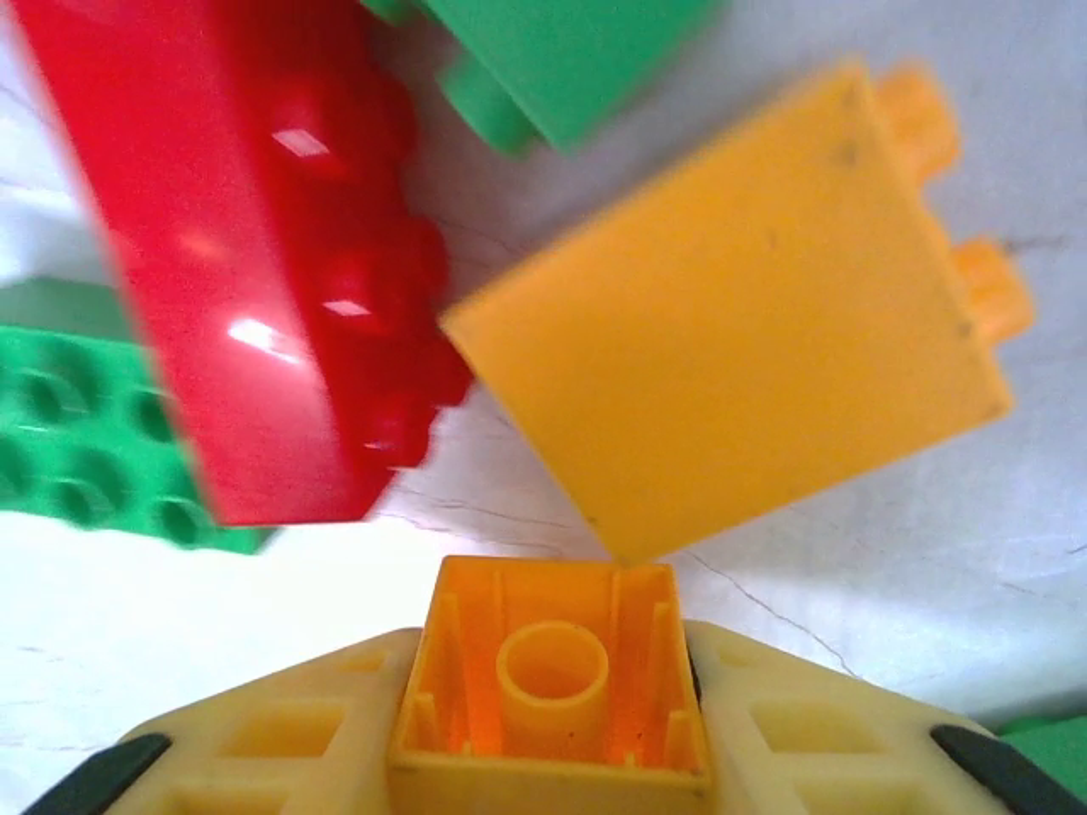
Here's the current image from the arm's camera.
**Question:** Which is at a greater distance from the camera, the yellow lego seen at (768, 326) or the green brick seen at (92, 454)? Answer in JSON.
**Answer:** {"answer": "green brick"}

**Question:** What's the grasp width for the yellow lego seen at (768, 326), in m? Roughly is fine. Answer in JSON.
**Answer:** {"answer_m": 0.04}

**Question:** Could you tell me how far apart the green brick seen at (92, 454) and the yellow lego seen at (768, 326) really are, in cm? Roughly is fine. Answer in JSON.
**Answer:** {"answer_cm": 9}

